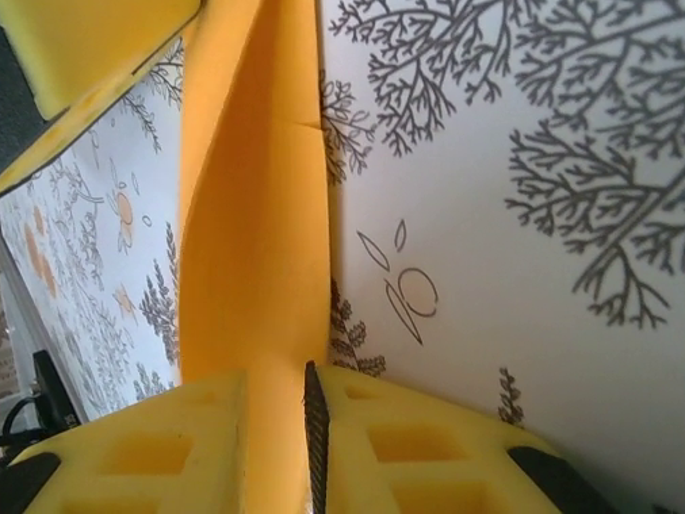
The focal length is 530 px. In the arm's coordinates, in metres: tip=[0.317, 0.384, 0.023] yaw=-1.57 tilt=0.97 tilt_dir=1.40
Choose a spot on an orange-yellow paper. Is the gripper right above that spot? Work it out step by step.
Orange-yellow paper: pixel (255, 217)
Going straight down, the gripper lands at: (315, 374)
Error right in the picture ≈ -0.014 m
Error up in the picture ≈ 0.028 m
Picture right, in the arm's axes = (cos(yaw), sin(yaw)) = (cos(-1.57), sin(-1.57)) = (0.001, -1.000)
Picture up, in the arm's axes = (-sin(yaw), cos(yaw)) = (1.000, 0.001)
Move = error right * picture right + error up * picture up = -0.014 * (0.001, -1.000) + 0.028 * (1.000, 0.001) = (0.028, 0.014) m
New position = tip + move = (0.317, 0.384) + (0.028, 0.014) = (0.345, 0.398) m
Length of the move = sqrt(0.028^2 + 0.014^2) = 0.031 m
Lined up (within 0.02 m)? 0.031 >= 0.02, so no
